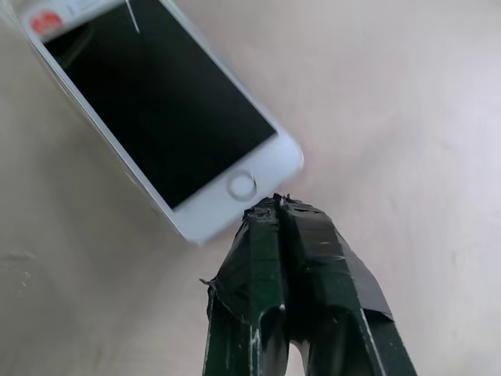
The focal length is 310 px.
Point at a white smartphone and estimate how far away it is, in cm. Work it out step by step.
Location: (225, 158)
Edge pixels: (105, 137), (212, 50)
Size in pixels = √((212 - 105)² + (137 - 50)²) = 138 px
Actual size ≈ 5.6 cm
Distance from the camera = focal length · actual size / size in pixels = 310 · 5.6 / 138 = 12.6 cm
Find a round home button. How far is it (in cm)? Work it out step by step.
Location: (243, 187)
Edge pixels: (242, 171), (242, 200)
Size in pixels = 200 - 171 = 29 px
Actual size ≈ 1.1 cm
Distance from the camera = focal length · actual size / size in pixels = 310 · 1.1 / 29 = 11.8 cm
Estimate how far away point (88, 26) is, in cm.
12.3
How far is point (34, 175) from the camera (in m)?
0.109
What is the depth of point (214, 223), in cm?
10.7
